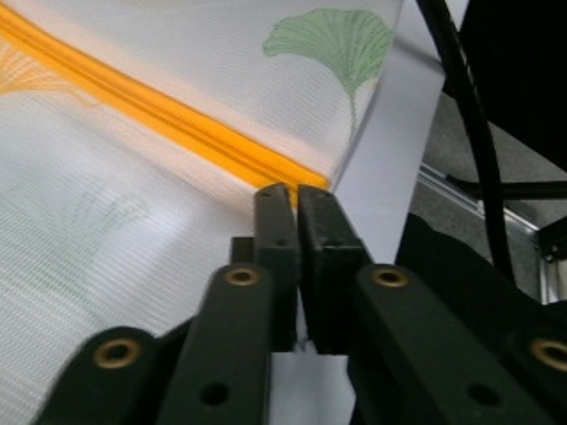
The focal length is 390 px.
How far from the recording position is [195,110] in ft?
0.40

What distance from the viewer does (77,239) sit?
0.09 meters

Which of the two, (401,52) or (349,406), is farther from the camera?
(401,52)

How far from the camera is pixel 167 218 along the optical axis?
103 mm

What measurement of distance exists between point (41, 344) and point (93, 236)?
2.7cm

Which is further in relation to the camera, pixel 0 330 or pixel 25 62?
pixel 25 62

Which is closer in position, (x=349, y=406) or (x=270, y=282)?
(x=270, y=282)

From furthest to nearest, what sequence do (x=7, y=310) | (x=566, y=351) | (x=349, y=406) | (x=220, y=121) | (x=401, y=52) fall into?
(x=401, y=52)
(x=220, y=121)
(x=349, y=406)
(x=7, y=310)
(x=566, y=351)

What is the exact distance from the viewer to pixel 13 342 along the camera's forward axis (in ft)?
0.25

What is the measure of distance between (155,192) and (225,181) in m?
0.02

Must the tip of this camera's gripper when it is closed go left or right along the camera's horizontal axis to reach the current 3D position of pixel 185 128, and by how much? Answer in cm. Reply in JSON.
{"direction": "left", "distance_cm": 3.1}

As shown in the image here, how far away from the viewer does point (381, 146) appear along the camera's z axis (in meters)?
0.15

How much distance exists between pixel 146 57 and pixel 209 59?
0.89 inches

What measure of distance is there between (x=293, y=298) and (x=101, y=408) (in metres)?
0.04

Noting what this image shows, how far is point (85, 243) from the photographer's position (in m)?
0.09

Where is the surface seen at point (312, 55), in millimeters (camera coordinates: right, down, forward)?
(11, -63, 155)

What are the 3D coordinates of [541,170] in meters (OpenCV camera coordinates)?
(0.847, -0.138, 1.331)

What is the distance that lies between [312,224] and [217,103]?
6.9cm

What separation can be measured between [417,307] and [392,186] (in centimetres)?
9.0

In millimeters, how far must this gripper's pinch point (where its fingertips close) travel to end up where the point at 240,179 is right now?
22

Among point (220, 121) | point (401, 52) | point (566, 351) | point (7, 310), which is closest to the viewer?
point (566, 351)

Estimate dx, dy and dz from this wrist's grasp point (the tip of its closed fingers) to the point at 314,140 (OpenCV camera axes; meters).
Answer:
(0.010, -0.032, 0.021)

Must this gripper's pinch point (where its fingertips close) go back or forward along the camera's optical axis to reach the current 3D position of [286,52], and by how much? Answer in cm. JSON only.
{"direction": "forward", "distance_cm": 3.8}

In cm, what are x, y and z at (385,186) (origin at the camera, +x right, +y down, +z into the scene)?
(3.6, -0.9, 14.2)

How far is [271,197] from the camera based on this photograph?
88 millimetres

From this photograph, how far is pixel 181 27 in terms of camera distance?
14.0cm

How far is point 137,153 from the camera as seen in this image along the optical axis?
0.355ft
